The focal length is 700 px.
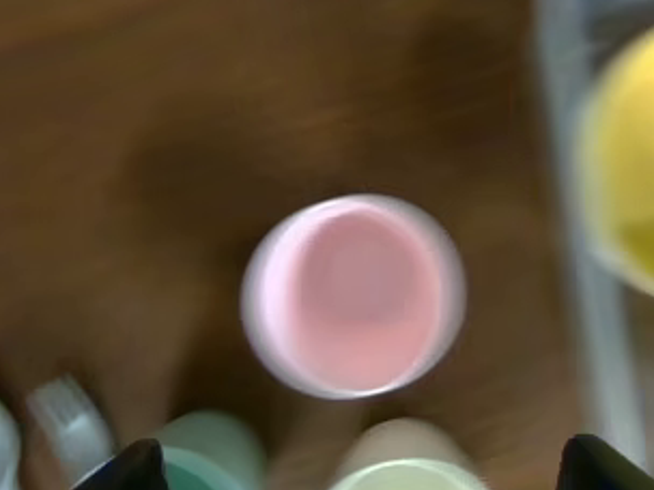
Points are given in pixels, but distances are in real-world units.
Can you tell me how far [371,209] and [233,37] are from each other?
0.140m

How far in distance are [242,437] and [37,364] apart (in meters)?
0.118

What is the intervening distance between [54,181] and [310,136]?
13.4cm

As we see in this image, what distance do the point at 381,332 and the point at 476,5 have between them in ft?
0.546

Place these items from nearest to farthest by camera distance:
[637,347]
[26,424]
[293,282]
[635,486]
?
[635,486]
[293,282]
[637,347]
[26,424]

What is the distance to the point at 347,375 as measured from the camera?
0.283 metres

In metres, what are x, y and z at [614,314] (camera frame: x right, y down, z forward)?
(0.144, 0.035, 0.341)

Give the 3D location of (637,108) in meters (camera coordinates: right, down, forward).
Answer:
(0.141, -0.062, 0.306)

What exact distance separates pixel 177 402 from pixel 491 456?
16.3 centimetres

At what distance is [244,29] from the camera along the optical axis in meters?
0.351

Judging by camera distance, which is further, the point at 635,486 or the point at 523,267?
the point at 523,267

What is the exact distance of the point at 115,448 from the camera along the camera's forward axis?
373mm

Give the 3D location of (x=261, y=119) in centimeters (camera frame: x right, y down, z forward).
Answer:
(-3.2, -6.3, 35.3)

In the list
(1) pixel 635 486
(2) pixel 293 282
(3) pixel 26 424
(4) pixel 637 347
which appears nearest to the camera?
(1) pixel 635 486

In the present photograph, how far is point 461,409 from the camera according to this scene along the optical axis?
1.157 feet

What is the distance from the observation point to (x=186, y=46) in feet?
1.163

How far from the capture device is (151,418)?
1.214ft

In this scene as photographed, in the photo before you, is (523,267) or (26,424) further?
(26,424)

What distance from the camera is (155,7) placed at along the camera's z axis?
1.164 ft

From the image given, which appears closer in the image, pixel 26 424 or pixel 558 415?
pixel 558 415

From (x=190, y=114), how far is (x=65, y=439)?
0.586 feet

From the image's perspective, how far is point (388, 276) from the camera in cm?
34.2

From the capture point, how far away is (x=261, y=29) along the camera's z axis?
35.0 centimetres
